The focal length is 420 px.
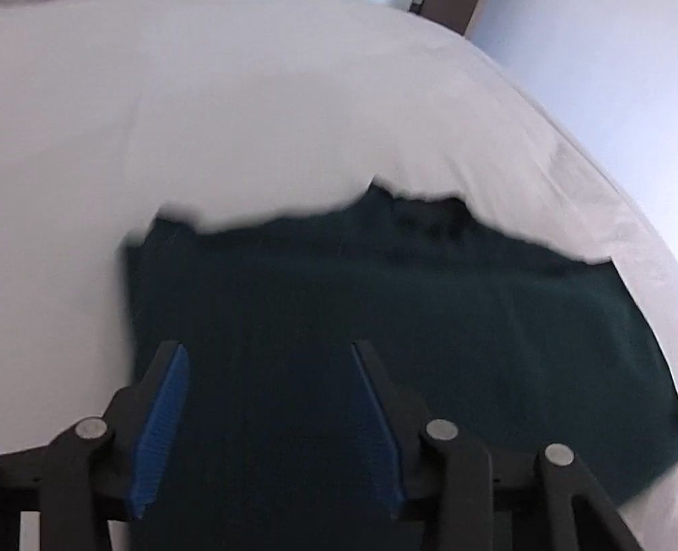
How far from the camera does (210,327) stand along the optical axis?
0.683 feet

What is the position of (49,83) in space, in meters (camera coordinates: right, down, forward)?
(-0.319, -0.214, 0.342)

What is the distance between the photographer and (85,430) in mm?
68

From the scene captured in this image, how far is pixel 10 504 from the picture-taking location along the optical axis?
0.05 metres

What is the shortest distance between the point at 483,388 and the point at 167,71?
46.4 cm

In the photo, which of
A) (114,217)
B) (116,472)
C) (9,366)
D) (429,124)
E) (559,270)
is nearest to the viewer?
(116,472)

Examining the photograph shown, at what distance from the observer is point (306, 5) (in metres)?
0.85

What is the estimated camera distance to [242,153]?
0.35 meters

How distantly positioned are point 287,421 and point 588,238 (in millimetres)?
480

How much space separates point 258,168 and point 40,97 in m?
0.26

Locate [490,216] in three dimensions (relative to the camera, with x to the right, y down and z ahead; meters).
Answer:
(0.164, -0.059, 0.422)

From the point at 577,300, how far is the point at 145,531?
0.37 metres

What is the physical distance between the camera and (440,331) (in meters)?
0.26

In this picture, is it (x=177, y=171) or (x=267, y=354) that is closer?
(x=267, y=354)

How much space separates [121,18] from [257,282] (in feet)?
1.95

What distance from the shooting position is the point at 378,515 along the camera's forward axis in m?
0.18

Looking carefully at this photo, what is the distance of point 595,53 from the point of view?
4.381 feet

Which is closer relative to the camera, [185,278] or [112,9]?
[185,278]

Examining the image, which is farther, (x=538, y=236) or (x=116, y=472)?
(x=538, y=236)

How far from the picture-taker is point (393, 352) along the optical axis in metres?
0.23

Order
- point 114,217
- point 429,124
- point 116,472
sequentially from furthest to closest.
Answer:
point 429,124, point 114,217, point 116,472

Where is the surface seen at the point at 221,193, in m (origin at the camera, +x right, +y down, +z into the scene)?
(-0.091, -0.064, 0.308)
